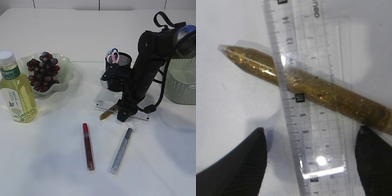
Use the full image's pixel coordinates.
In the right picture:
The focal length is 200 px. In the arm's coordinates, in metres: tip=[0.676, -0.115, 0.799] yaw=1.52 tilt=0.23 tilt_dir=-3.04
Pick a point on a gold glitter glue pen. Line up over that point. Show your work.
Gold glitter glue pen: pixel (319, 95)
Going straight down, the gripper lands at: (310, 132)
Gap right in the picture ~ 0.006 m
Gap up in the picture ~ 0.025 m
Picture right, in the arm's axes = (cos(yaw), sin(yaw)) = (cos(1.52), sin(1.52)) = (0.051, 0.999)
Picture up, in the arm's axes = (-sin(yaw), cos(yaw)) = (-0.999, 0.051)
Move = gap right * picture right + gap up * picture up = 0.006 * (0.051, 0.999) + 0.025 * (-0.999, 0.051) = (-0.025, 0.007) m
Target = tip + move = (0.676, -0.115) + (-0.025, 0.007) = (0.651, -0.108) m
Length of the move = sqrt((-0.025)**2 + 0.007**2) = 0.026 m
Lined up before moving (within 0.02 m)? 0.026 >= 0.02, so no
